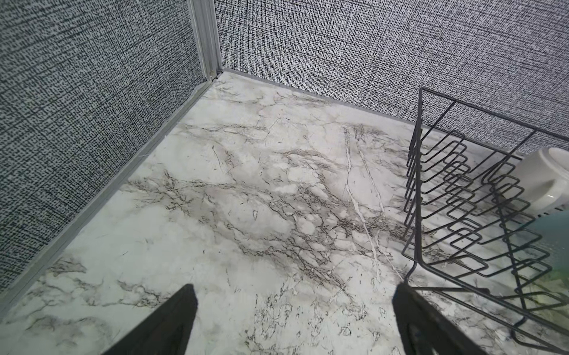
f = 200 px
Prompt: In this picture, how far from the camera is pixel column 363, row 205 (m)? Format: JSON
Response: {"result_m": 0.348}

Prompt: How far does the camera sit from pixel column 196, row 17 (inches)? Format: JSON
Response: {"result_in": 18.2}

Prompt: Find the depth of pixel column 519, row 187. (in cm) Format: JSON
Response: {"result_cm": 33.9}

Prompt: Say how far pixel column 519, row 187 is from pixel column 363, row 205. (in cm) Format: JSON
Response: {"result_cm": 26.7}

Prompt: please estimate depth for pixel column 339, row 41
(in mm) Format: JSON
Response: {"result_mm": 464}

